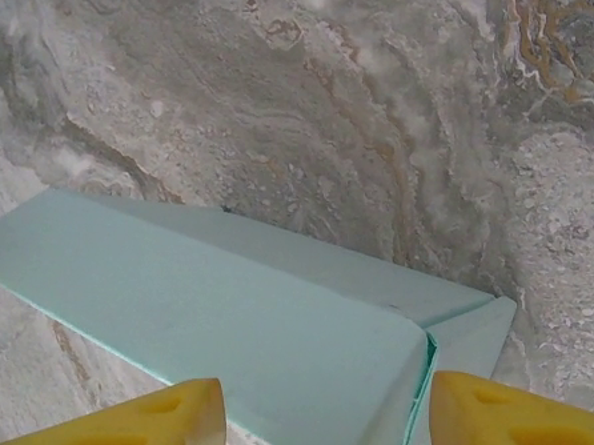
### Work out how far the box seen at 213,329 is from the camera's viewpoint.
Somewhere near 5.2 inches.

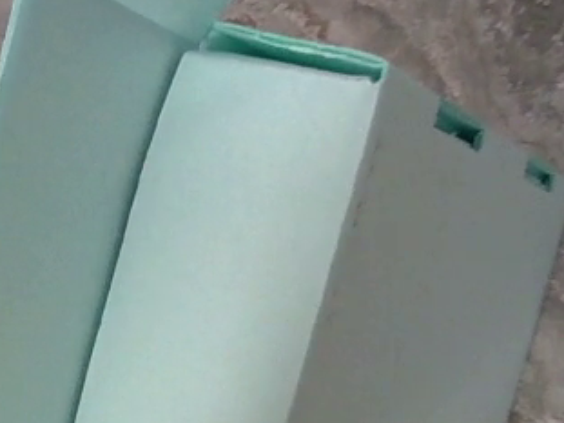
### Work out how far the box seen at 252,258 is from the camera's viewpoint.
Somewhere near 4.4 inches.

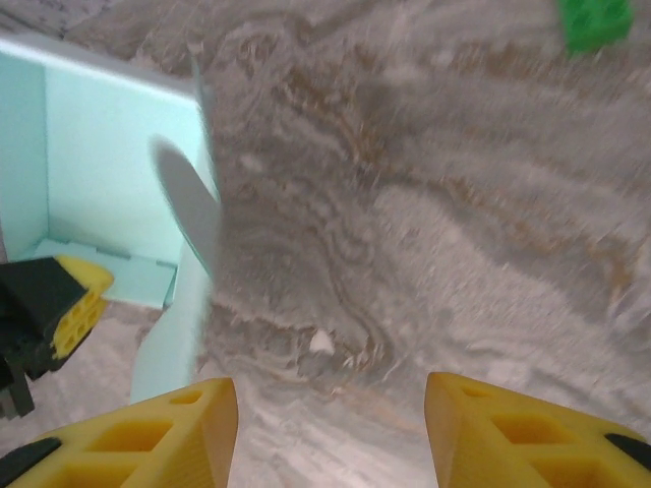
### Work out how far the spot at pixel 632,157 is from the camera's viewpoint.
Somewhere near 9.0 inches.

